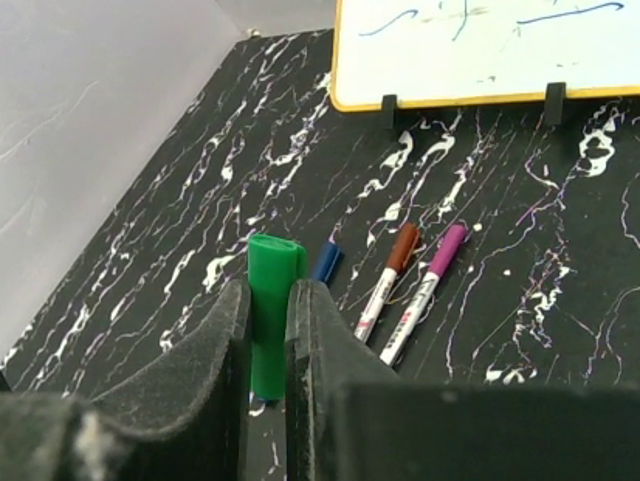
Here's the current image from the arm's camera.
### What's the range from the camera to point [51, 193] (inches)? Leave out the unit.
29

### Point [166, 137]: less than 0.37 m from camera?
No.

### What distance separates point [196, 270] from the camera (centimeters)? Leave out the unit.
60

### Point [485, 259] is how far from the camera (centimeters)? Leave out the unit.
43

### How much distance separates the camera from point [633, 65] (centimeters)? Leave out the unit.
41

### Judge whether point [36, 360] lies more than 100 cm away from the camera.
No.

